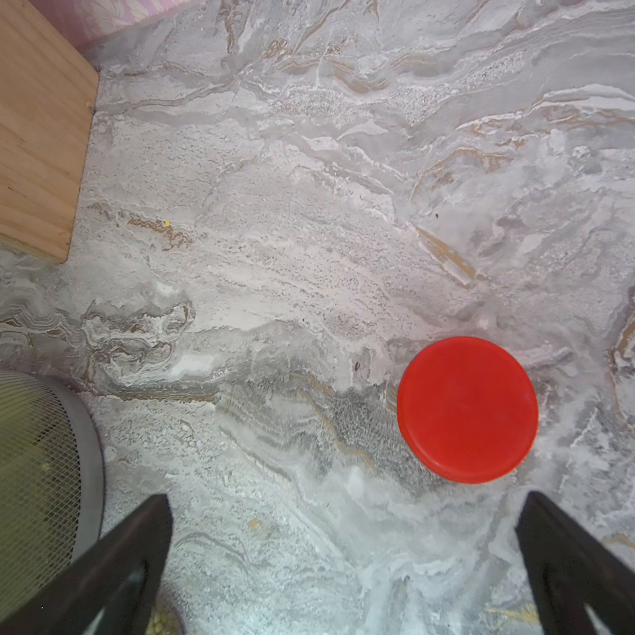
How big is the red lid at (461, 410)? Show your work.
Physical span: about 6.5 cm
Endpoints: (397, 410), (537, 410)
Apparent span = 537 - 397 = 140 px
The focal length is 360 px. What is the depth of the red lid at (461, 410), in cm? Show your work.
Depth = focal length * physical span / apparent span = 360 * 6.5 / 140 = 16.7 cm
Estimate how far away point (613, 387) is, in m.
0.186
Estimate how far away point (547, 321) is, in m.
0.203
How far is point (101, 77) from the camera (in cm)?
36.8
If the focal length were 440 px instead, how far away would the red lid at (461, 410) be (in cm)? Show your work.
Depth = focal length * physical span / apparent span = 440 * 6.5 / 140 = 20.4 cm
